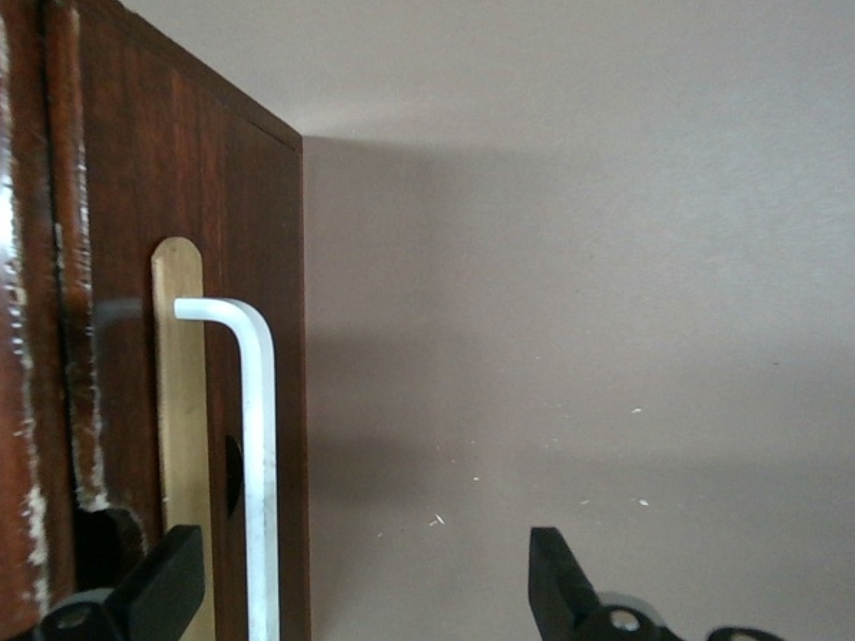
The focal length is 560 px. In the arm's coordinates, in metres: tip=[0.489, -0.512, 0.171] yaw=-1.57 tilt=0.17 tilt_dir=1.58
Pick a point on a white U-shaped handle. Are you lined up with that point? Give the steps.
White U-shaped handle: at (247, 324)
Where the gripper would land: (433, 422)
Error right in the picture ≈ -0.044 m
Error up in the picture ≈ 0.068 m
Picture right, in the arm's axes = (cos(yaw), sin(yaw)) = (cos(-1.57), sin(-1.57)) = (0.001, -1.000)
Picture up, in the arm's axes = (-sin(yaw), cos(yaw)) = (1.000, 0.001)
Move = error right × picture right + error up × picture up = -0.044 × (0.001, -1.000) + 0.068 × (1.000, 0.001) = (0.068, 0.044) m
Goal = tip + move = (0.489, -0.512) + (0.068, 0.044) = (0.557, -0.468) m
Distance to move = √(0.068² + 0.044²) = 0.081 m
Lined up (within 0.02 m)? 0.081 ≥ 0.02, so no
